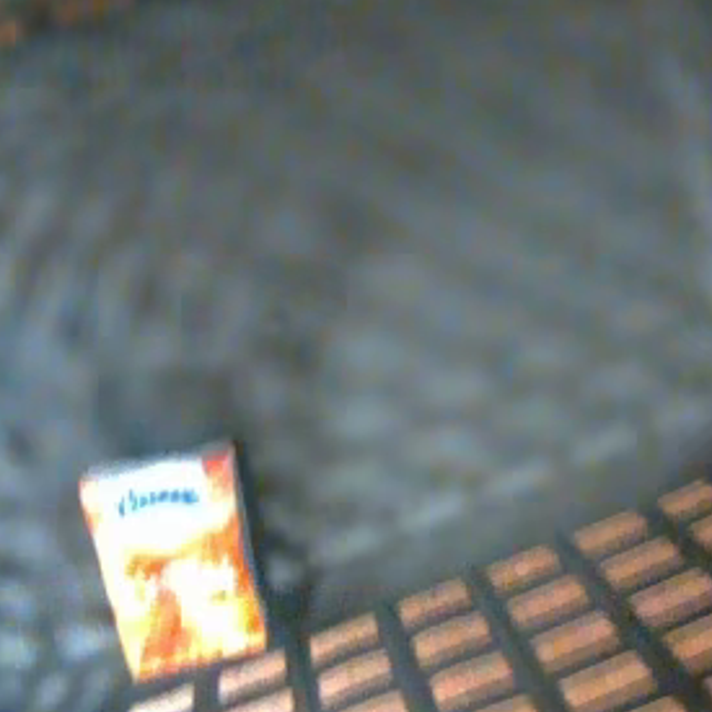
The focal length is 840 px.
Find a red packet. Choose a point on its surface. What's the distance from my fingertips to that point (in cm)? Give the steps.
Where the fingertips would meet: pixel (340, 686), depth ≈ 9.5 cm
Red packet: pixel (159, 503), depth ≈ 29.1 cm
Ahead = object depth - fingertip depth = 29.1 - 9.5 = 19.6 cm
Right of the fingertips ≈ -6.5 cm
Down from the fingertips ≈ 0.6 cm
Distance = √(ahead² + right² + down²) = √(19.6² + (-6.5)² + 0.6²) = 20.7 cm
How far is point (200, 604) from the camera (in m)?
0.297
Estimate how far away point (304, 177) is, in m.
0.296
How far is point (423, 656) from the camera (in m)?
0.286
